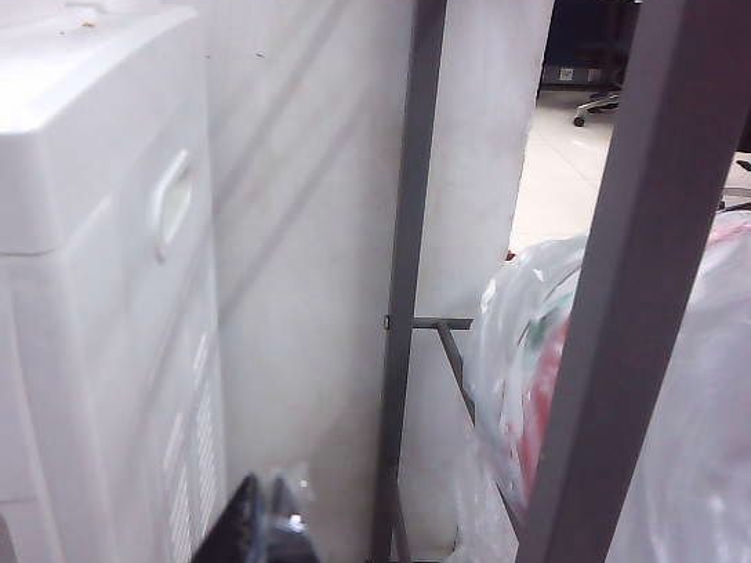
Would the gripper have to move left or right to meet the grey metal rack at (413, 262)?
Right.

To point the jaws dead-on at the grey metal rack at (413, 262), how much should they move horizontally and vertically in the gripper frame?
Right by 3.1 in, then down by 7.6 in.

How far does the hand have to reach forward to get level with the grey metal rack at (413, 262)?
14.2 in.

